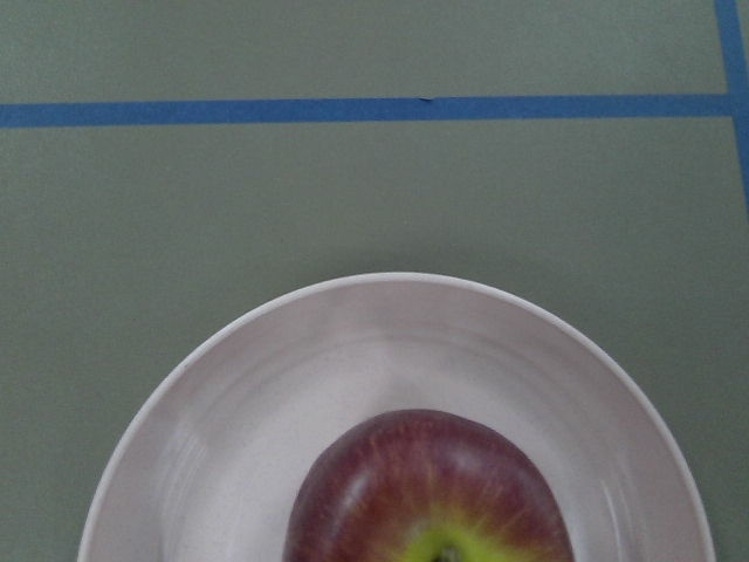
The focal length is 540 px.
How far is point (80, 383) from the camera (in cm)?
20.1
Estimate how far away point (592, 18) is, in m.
0.23
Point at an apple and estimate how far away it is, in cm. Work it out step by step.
Position in the image: (417, 485)
Endpoints: (302, 485), (547, 485)
Size in the image = 547 − 302 = 245 px
True size ≈ 6.6 cm
Depth = focal length × true size / size in the image = 540 × 6.6 / 245 = 14.5 cm
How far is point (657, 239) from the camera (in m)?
0.22
